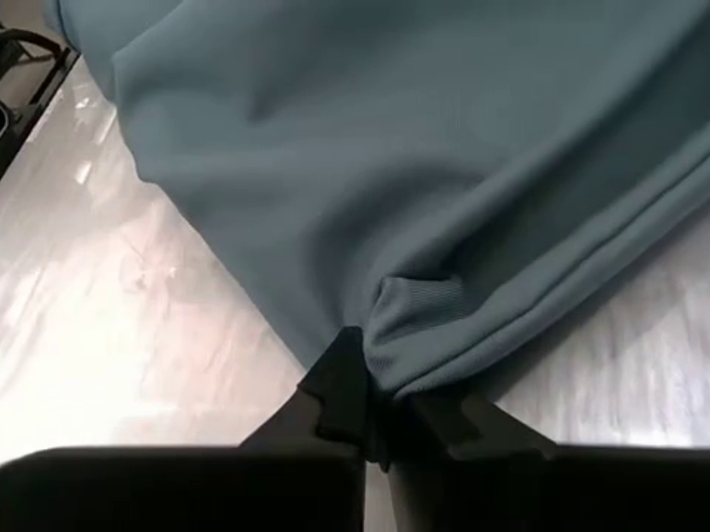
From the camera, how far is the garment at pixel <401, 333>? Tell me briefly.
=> Somewhere near 101 mm.
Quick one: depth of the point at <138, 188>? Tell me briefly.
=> Estimated at 179 mm.
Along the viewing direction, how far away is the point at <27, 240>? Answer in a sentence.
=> I'd estimate 179 mm.
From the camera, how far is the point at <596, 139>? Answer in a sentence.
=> It's 114 mm away.
